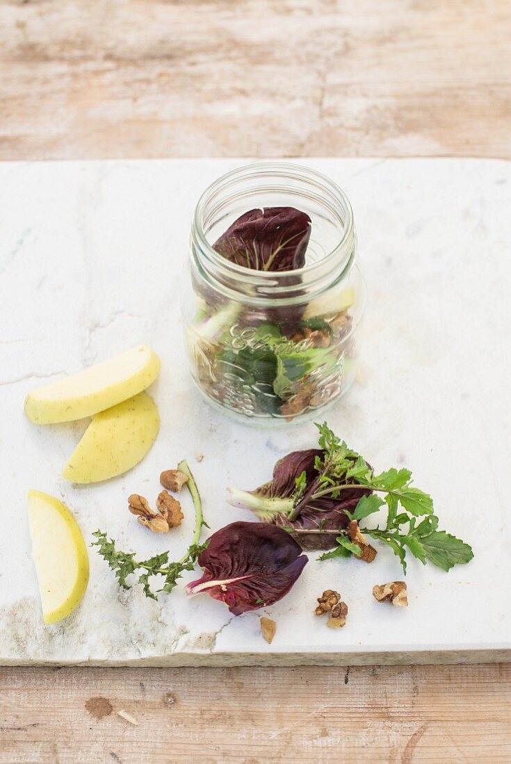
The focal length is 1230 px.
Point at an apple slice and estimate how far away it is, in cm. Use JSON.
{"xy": [93, 387], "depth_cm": 68.1}
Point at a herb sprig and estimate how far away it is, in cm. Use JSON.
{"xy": [396, 501], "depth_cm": 63.1}
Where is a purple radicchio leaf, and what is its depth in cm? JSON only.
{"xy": [305, 505], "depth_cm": 64.9}
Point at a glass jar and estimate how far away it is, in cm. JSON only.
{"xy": [273, 311], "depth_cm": 62.7}
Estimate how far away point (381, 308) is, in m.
0.746
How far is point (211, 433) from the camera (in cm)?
69.4
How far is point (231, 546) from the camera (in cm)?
63.7
